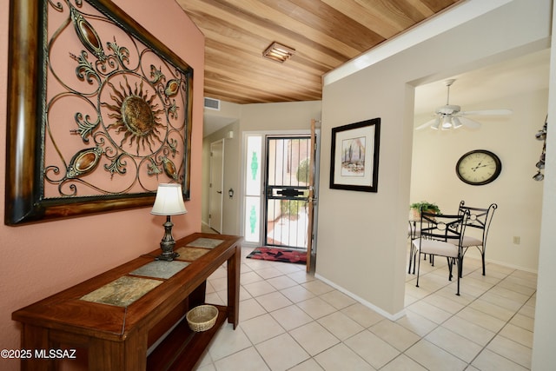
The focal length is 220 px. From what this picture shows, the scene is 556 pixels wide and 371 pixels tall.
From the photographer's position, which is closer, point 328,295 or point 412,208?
point 328,295

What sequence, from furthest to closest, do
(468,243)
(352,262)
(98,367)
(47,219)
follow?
(468,243) → (352,262) → (47,219) → (98,367)

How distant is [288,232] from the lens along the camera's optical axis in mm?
4098

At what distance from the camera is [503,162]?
3508 millimetres

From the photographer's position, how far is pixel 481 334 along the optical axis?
189 centimetres

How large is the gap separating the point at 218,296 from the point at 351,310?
1.38 m

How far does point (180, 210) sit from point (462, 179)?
4.65 metres

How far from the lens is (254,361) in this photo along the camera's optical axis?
1.54 m

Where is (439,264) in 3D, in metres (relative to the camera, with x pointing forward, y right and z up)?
(3.46, 2.53, -1.24)

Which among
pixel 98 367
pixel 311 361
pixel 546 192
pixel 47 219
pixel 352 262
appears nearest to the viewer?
pixel 98 367

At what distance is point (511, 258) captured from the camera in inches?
135

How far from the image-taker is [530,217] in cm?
324

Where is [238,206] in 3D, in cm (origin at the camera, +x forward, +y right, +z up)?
(410, -74, -39)

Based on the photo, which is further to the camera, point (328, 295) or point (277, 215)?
point (277, 215)

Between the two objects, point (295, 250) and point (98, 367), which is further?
point (295, 250)

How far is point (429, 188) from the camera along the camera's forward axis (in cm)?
439

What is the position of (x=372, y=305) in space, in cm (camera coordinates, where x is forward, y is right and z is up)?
(222, 95, -121)

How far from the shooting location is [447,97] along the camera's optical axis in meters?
3.40

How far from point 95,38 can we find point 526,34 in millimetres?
2417

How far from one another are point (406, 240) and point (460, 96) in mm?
2902

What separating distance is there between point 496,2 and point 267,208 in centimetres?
351

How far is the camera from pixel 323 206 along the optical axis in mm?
2834

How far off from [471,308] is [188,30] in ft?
12.4
